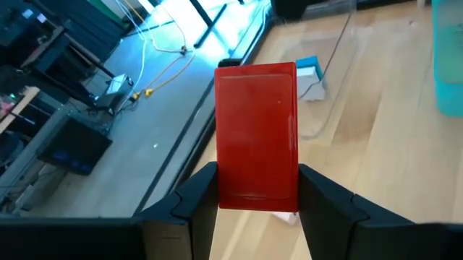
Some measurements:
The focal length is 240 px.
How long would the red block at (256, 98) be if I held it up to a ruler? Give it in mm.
59 mm.
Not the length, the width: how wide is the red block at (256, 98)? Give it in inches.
1.3 in.
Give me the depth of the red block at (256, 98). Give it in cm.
9.6 cm.
